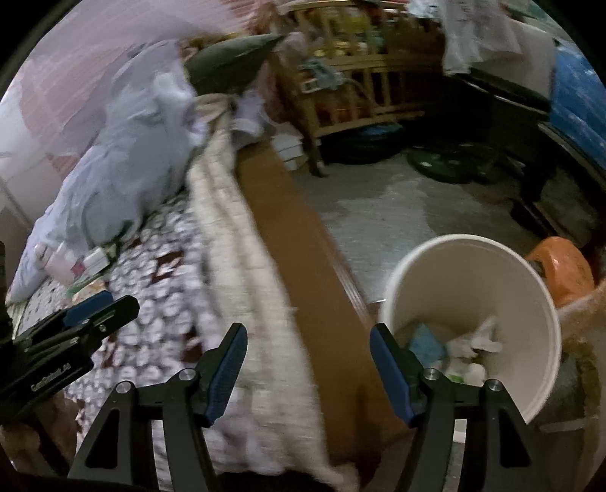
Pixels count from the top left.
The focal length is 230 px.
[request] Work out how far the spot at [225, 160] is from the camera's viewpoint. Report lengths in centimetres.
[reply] 31.8 centimetres.
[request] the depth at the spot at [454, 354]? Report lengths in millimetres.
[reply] 364 millimetres.
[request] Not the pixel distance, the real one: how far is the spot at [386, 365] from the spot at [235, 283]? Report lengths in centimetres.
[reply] 12.5 centimetres.
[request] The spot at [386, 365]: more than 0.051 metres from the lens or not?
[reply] Yes.
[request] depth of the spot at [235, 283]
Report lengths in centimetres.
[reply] 17.3 centimetres.
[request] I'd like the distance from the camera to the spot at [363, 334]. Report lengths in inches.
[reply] 6.3 inches.
